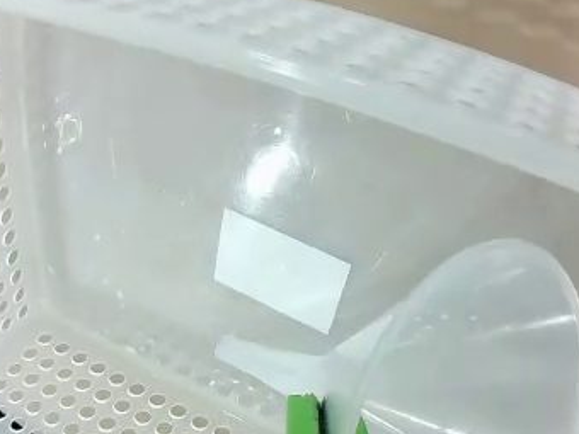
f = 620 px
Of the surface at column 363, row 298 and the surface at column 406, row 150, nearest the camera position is the surface at column 406, row 150.
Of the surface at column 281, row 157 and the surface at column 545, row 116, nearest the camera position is the surface at column 545, row 116.
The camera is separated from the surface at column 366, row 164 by one hundred eighty-nine millimetres.
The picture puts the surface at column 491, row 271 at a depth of one hundred seventy-eight millimetres.
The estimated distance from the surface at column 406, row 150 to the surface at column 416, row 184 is eleven millimetres.
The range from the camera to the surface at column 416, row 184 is one hundred eighty-four millimetres.
